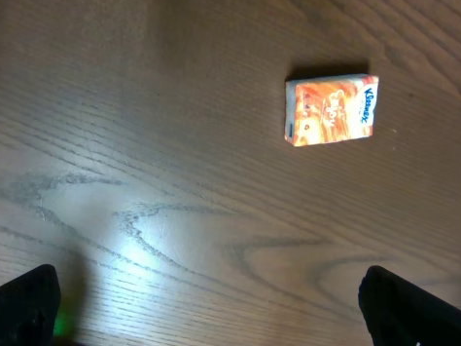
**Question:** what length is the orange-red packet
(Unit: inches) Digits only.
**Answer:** 3.0

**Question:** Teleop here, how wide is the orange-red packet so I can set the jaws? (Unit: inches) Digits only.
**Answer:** 2.1

